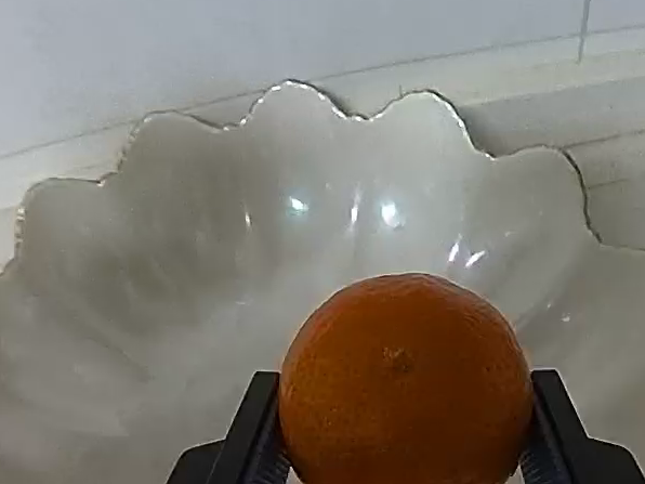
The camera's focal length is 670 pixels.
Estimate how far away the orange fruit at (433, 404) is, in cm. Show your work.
Physical size ≈ 4.0 cm
Endpoints: (278, 404), (530, 404)
Size in pixels = 530 − 278 = 252 px
Distance = focal length × physical size / size in pixels = 670 × 4.0 / 252 = 10.6 cm
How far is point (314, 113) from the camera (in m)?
0.292
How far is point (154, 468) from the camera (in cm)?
24.5
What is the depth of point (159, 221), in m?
0.289
